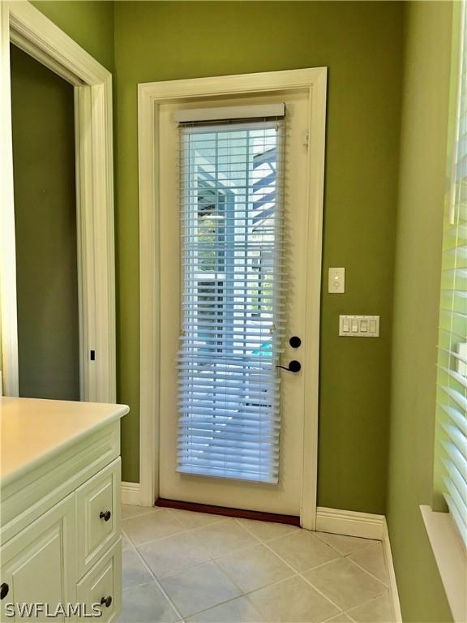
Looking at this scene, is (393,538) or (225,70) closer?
(393,538)

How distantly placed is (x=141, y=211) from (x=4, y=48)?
3.16 ft

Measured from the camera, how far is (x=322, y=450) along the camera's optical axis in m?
2.26

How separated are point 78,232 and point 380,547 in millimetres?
2238

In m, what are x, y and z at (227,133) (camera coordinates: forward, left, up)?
(2.29, 0.03, 0.94)

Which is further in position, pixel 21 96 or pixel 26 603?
pixel 21 96

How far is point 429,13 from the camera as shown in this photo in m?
1.37

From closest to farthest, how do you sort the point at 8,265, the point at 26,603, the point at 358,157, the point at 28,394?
the point at 26,603
the point at 8,265
the point at 358,157
the point at 28,394

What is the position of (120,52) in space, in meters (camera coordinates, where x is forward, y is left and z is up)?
(2.35, 0.62, 1.41)

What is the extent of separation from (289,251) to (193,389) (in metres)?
0.92

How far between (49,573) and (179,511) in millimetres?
1425

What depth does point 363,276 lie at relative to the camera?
84.7 inches

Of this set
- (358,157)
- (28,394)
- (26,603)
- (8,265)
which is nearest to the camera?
(26,603)

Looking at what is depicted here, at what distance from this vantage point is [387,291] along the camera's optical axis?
6.99 feet

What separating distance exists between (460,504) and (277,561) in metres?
1.31

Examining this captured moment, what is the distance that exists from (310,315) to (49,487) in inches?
57.8

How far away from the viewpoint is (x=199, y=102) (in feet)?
7.68

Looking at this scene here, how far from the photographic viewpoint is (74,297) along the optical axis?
2.52 meters

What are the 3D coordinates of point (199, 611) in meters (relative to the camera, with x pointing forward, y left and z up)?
(1.69, 0.13, -1.17)

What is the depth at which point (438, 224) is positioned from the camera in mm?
1168

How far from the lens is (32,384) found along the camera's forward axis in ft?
8.26

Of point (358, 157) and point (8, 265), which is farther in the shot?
point (358, 157)

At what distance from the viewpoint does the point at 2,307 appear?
5.32ft
